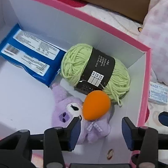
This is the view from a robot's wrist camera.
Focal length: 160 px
Operator: Using depth, how far is the spot at pixel <157, 111> from the orange sponge at <96, 106> (millimeters)?
Robot: about 188 mm
Operator: Using depth, how far is the pink box at <77, 15> from the purple plush toy at <61, 107> (millimeters)?
Robot: about 144 mm
Operator: Using depth, how far is the spot at pixel <154, 110> from the blue packet at <28, 55> (millimeters)?
Robot: about 289 mm
